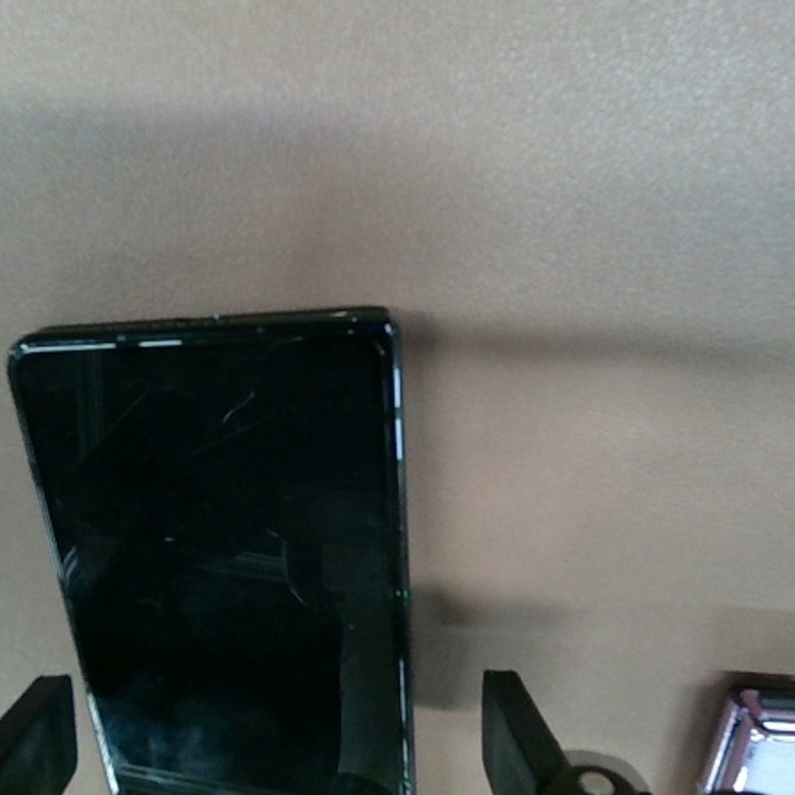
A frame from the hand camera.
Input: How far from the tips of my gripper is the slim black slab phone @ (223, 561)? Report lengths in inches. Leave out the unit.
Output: 1.9
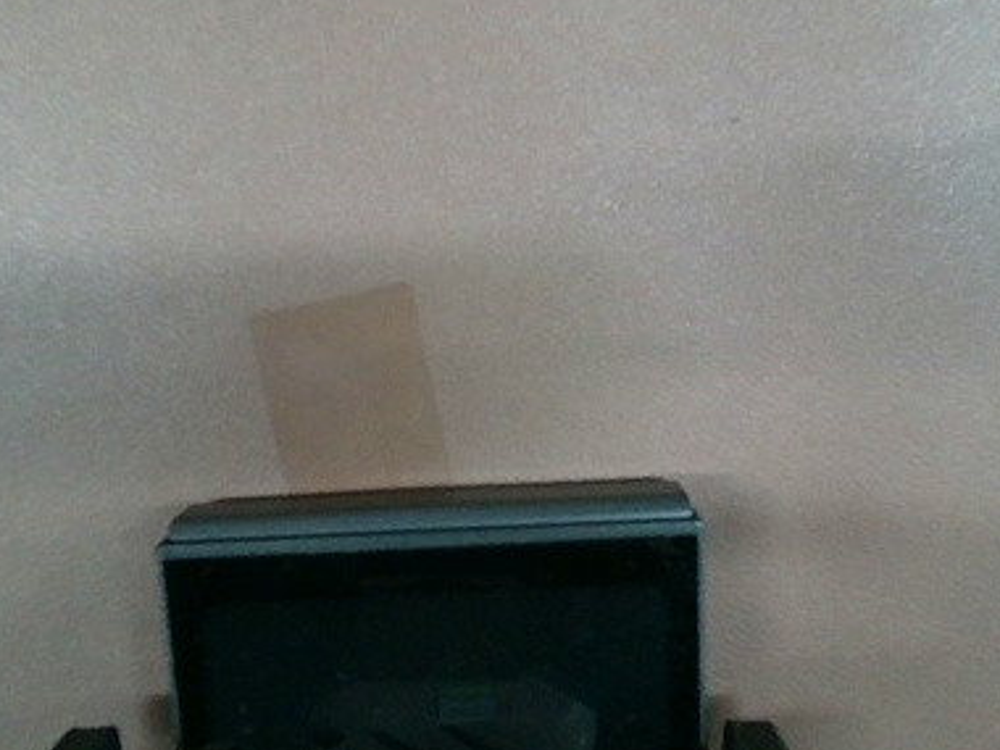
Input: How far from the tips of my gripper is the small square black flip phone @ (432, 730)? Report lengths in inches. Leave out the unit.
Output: 1.3
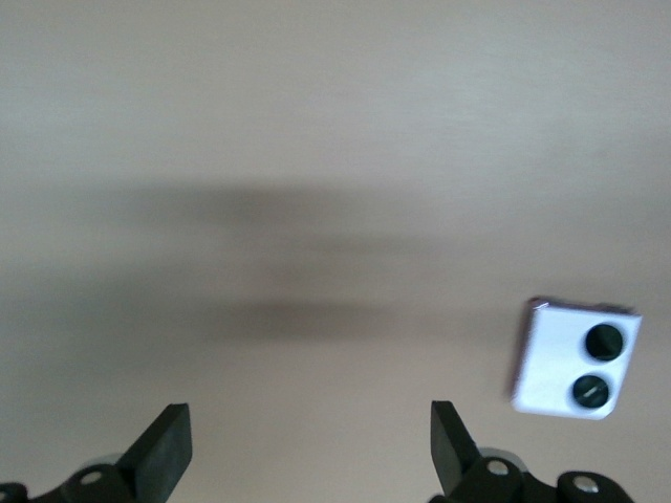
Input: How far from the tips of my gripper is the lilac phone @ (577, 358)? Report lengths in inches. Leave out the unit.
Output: 9.1
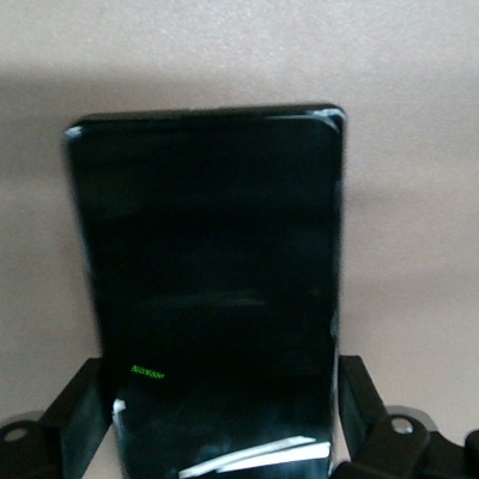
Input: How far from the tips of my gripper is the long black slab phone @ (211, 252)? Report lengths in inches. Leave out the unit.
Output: 2.5
